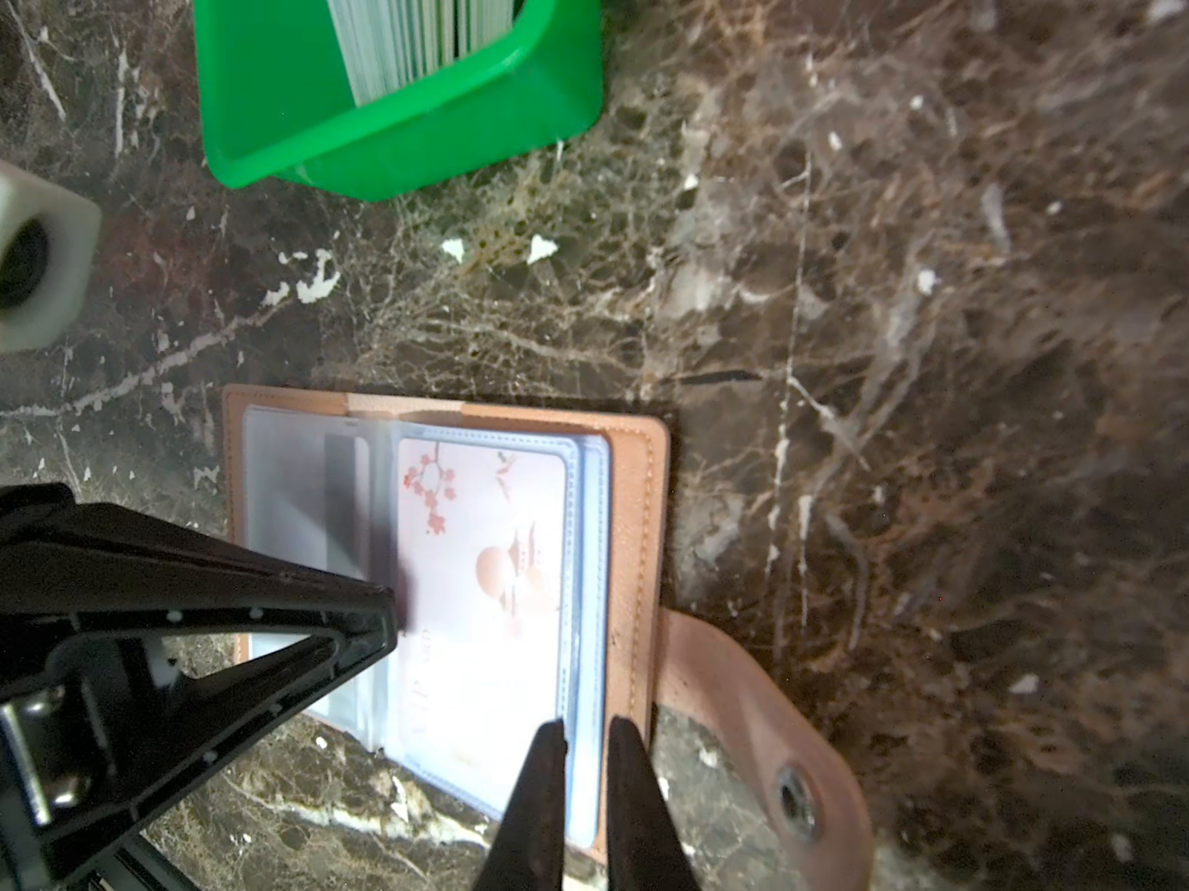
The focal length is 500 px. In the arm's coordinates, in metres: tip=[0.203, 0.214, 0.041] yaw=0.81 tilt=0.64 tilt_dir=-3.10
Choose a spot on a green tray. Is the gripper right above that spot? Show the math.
Green tray: at (515, 97)
Going straight down, the gripper lands at: (627, 691)
Gap right in the image ≈ -0.013 m
Gap up in the image ≈ 0.116 m
Image right, in the arm's axes = (cos(yaw), sin(yaw)) = (cos(0.81), sin(0.81)) = (0.689, 0.724)
Image up, in the arm's axes = (-sin(yaw), cos(yaw)) = (-0.724, 0.689)
Move = gap right × image right + gap up × image up = -0.013 × (0.689, 0.724) + 0.116 × (-0.724, 0.689) = (-0.093, 0.071) m
Target = tip + move = (0.203, 0.214) + (-0.093, 0.071) = (0.110, 0.285) m
Length of the move = √((-0.093)² + 0.071²) = 0.117 m
Lined up (within 0.02 m)? 0.117 ≥ 0.02, so no
